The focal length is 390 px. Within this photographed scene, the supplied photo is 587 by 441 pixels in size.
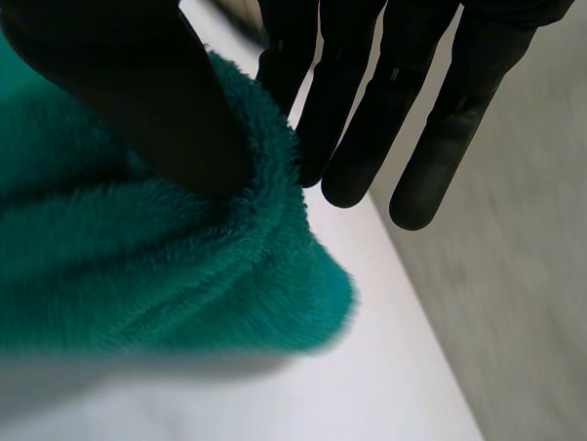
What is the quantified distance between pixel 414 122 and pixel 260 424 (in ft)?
1.81

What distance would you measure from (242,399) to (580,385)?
505 mm

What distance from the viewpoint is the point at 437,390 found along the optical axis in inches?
19.69

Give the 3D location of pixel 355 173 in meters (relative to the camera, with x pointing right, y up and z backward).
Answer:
(0.022, 0.017, -0.137)

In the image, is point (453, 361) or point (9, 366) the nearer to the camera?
point (9, 366)

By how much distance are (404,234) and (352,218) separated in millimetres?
148

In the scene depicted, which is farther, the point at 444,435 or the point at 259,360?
the point at 444,435

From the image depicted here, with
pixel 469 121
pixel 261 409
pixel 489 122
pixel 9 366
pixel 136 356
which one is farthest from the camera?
pixel 489 122

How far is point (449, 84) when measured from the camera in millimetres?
120

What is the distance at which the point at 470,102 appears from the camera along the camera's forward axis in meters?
0.12

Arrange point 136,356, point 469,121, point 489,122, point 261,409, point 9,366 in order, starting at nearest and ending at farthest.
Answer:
point 469,121
point 9,366
point 136,356
point 261,409
point 489,122

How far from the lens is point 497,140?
0.57 m

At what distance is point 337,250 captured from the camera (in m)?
0.45

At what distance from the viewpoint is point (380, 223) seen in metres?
0.65

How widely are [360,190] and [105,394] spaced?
147mm

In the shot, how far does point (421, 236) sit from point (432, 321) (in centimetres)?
13.6

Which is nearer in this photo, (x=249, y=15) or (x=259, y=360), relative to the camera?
(x=259, y=360)

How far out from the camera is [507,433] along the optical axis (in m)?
0.55

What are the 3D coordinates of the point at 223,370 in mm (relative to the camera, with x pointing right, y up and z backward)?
(-42, -91, -234)

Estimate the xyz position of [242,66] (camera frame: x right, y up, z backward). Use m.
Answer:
(-0.063, 0.191, -0.474)

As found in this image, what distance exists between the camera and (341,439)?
11.48 inches

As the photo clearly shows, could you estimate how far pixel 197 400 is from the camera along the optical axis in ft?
0.69

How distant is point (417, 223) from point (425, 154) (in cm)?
2.3
